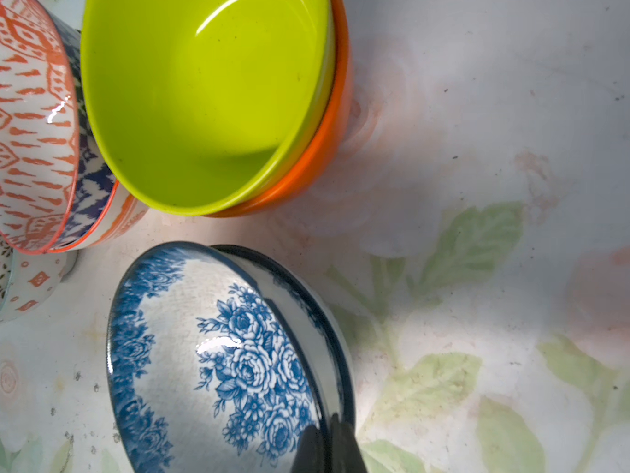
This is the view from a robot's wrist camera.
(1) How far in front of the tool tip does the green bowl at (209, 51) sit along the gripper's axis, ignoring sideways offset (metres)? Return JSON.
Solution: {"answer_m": 0.104}
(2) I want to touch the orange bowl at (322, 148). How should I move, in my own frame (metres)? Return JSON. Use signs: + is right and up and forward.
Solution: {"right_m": 0.001, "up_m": 0.070, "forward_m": 0.060}
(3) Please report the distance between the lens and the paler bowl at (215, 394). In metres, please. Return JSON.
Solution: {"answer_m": 0.147}
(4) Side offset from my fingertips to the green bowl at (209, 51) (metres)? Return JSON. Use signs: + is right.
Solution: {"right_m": -0.052}
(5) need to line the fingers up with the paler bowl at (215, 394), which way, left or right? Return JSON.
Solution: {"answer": "left"}
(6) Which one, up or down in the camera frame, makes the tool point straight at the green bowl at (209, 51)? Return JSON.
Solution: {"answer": "up"}
